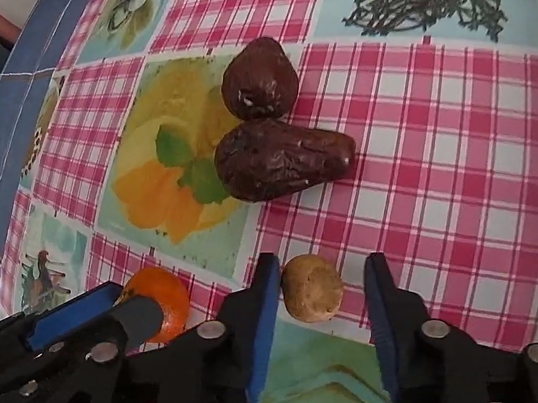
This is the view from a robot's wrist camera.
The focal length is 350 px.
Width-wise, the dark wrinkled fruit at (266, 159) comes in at 3 cm.
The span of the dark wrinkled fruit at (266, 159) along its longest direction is 6 cm.
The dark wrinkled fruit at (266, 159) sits 13 cm from the camera.
